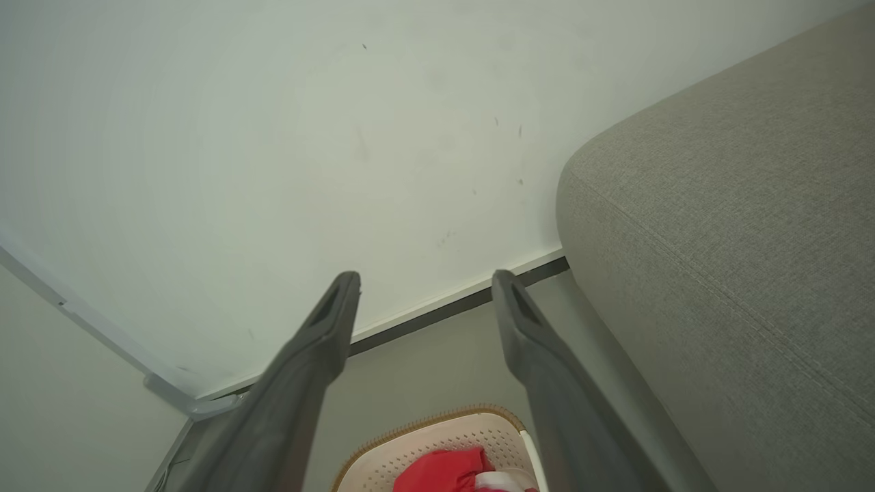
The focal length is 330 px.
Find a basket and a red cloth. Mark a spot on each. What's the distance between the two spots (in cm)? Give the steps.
Basket: at (484, 426), depth ~ 46.9 cm
Red cloth: at (441, 472), depth ~ 46.9 cm
Offset in the image plane ~ 9.1 cm
Depth offset = 46.9 - 46.9 = 0.0 cm
Total distance = sqrt(offset in the image plane**2 + depth offset**2) = sqrt(9.1**2 + 0.0**2) = 9.1 cm
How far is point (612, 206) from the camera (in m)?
0.374
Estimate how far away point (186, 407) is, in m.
0.869
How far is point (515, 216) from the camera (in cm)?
69.3
